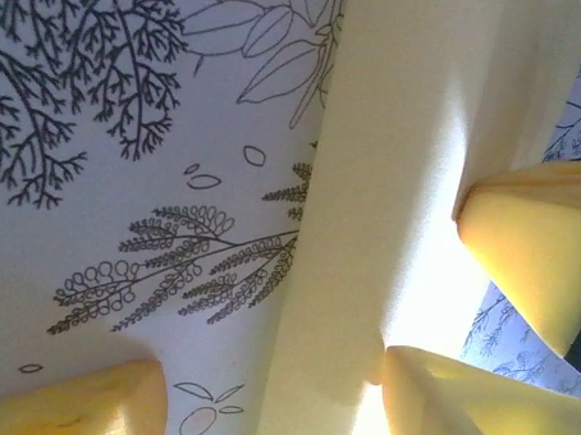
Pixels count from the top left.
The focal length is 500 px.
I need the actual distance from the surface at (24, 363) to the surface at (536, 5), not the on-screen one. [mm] 133mm
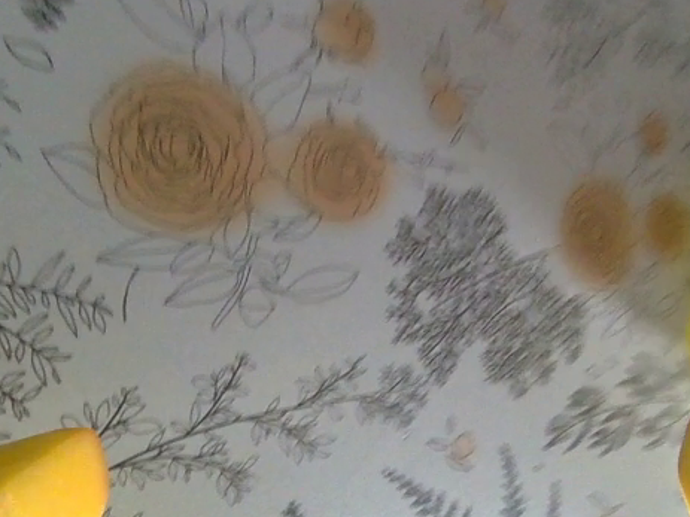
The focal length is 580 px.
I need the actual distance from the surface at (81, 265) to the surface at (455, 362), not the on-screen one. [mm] 106mm
